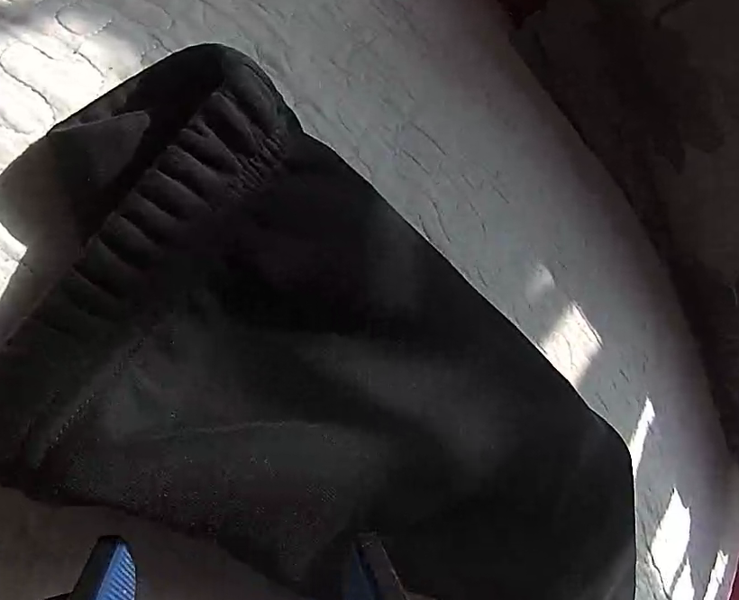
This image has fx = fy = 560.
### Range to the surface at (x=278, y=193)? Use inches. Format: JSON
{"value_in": 6.1}

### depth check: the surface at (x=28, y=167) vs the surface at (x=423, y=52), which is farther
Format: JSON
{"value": "surface at (x=423, y=52)"}

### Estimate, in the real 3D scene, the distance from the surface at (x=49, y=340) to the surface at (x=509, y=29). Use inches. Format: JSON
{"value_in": 16.2}

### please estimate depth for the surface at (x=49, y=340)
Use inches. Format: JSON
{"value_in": 4.6}

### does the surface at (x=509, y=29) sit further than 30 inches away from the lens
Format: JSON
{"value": false}

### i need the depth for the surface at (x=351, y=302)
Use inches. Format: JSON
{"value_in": 6.6}

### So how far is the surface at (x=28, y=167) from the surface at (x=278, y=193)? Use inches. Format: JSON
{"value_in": 2.8}

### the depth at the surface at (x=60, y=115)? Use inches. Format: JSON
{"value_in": 5.4}

